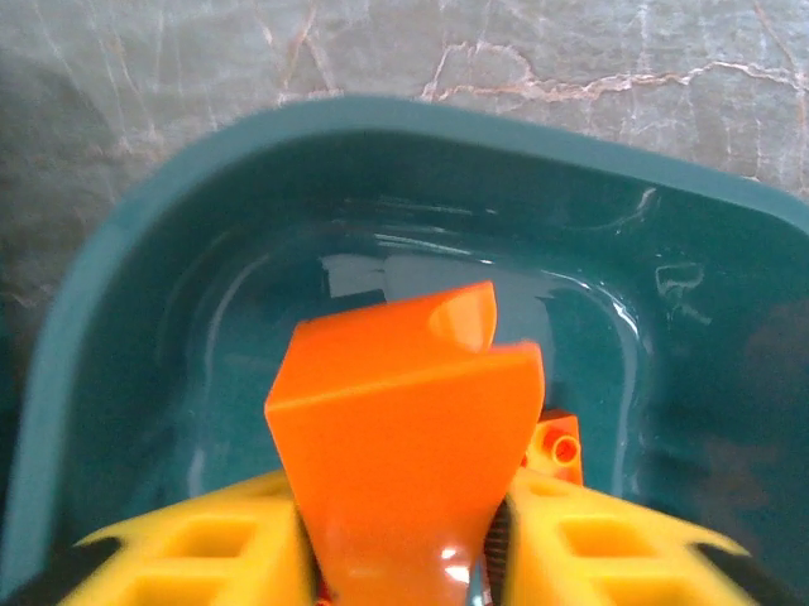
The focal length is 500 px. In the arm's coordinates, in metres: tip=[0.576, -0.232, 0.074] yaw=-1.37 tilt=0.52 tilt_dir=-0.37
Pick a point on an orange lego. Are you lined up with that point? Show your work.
Orange lego: pixel (405, 417)
Going straight down, the gripper lands at: (404, 487)
Offset right in the picture ≈ -0.006 m
Offset up in the picture ≈ 0.020 m
Picture right, in the arm's axes = (cos(yaw), sin(yaw)) = (cos(-1.37), sin(-1.37)) = (0.199, -0.980)
Picture up, in the arm's axes = (-sin(yaw), cos(yaw)) = (0.980, 0.199)
Move = offset right * picture right + offset up * picture up = -0.006 * (0.199, -0.980) + 0.020 * (0.980, 0.199) = (0.018, 0.010) m
Target = tip + move = (0.576, -0.232) + (0.018, 0.010) = (0.594, -0.222) m
Length of the move = sqrt(0.018^2 + 0.010^2) = 0.021 m
Lined up (within 0.02 m)? 0.021 >= 0.02, so no
